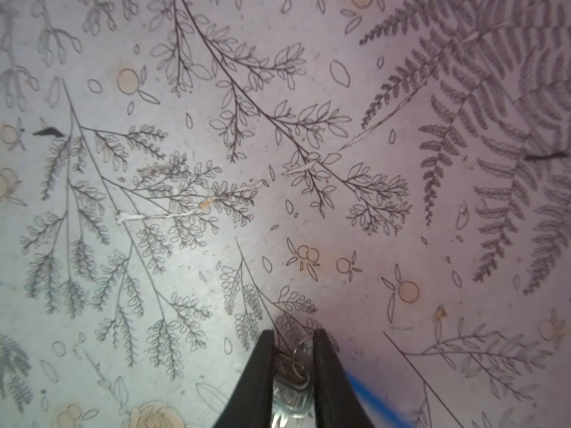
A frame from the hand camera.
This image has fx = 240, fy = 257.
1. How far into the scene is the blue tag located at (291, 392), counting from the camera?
4.0 inches
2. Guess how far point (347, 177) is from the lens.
3.6 inches
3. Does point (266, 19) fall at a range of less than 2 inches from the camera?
no
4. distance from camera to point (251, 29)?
3.5 inches
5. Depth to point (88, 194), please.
4.0 inches
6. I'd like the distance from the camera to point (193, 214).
3.9 inches
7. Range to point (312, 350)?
3.9 inches
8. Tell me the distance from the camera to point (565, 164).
3.4 inches
